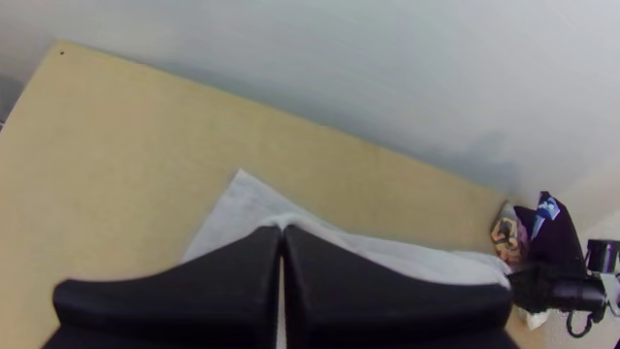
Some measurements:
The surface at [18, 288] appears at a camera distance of 10.2 inches.
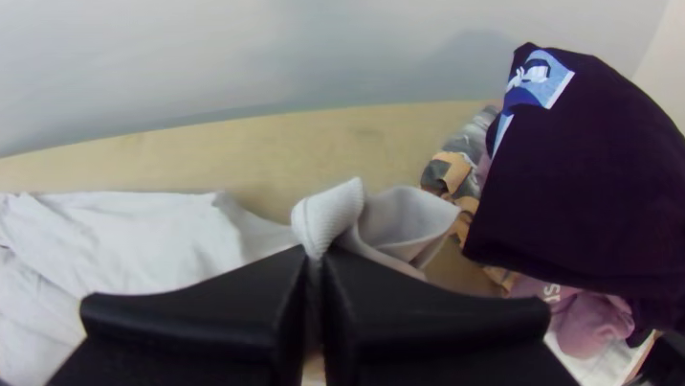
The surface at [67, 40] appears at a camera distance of 10.5 inches.
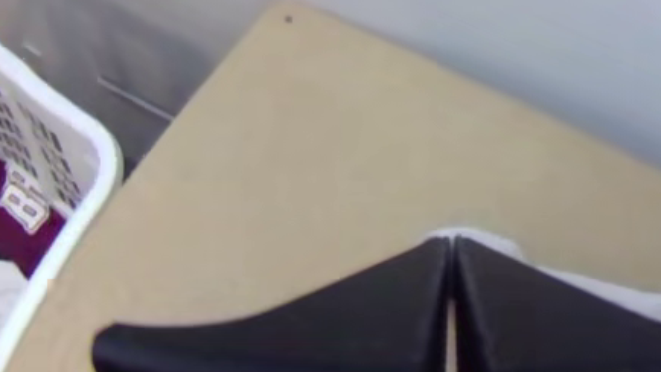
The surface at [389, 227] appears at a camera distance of 15.8 inches.
